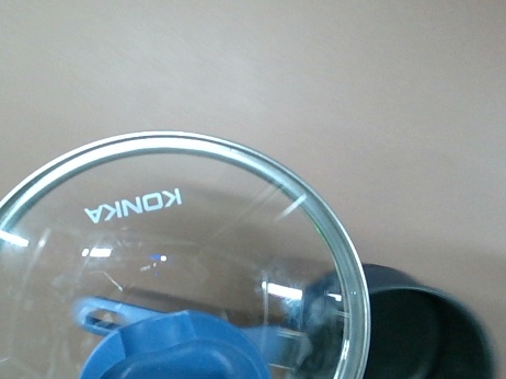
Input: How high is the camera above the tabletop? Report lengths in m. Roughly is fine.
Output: about 0.40 m
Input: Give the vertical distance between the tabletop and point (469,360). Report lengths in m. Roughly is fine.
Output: about 0.05 m
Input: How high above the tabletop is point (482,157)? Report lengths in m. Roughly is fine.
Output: about 0.00 m
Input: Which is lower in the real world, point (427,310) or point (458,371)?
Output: point (427,310)
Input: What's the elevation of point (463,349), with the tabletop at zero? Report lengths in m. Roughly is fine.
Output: about 0.05 m
